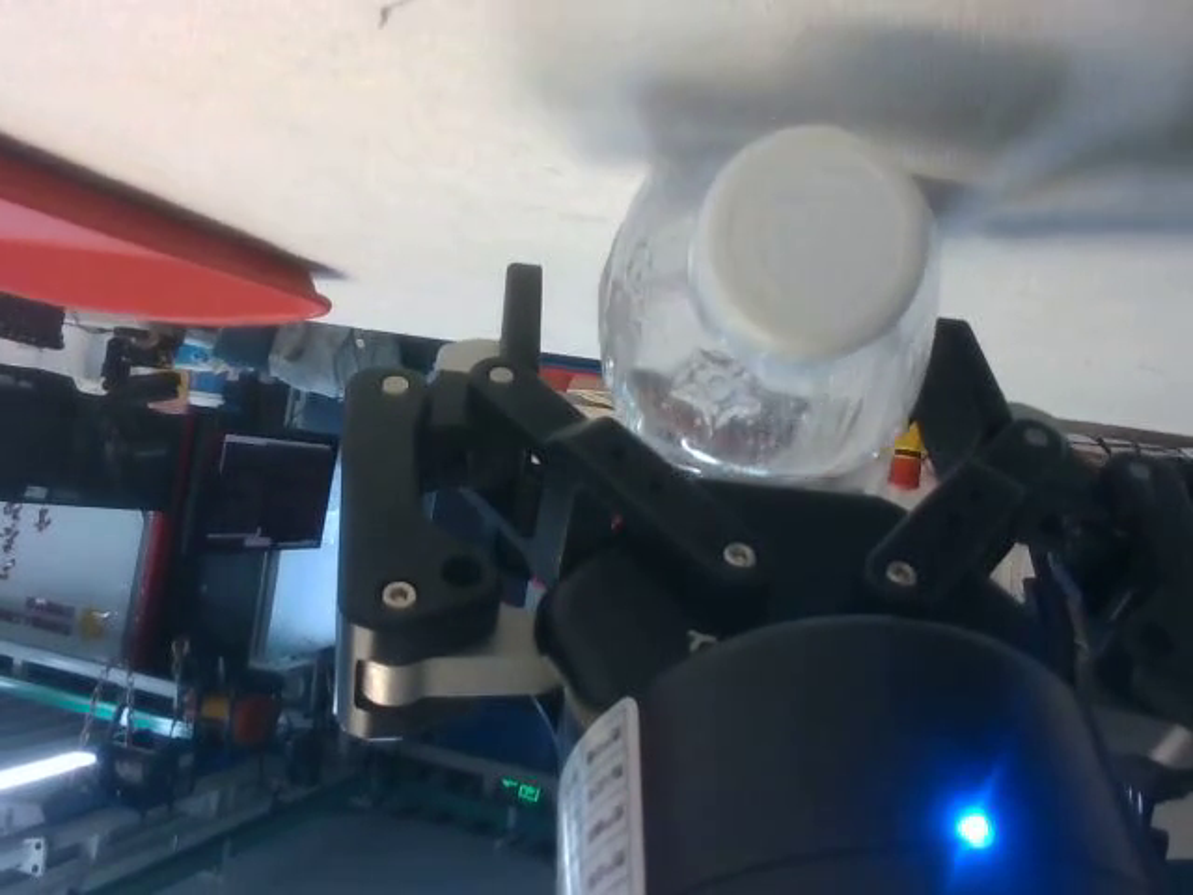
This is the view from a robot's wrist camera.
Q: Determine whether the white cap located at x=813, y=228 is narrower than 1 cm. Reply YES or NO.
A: NO
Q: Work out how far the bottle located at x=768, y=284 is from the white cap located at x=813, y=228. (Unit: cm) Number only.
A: 1.0
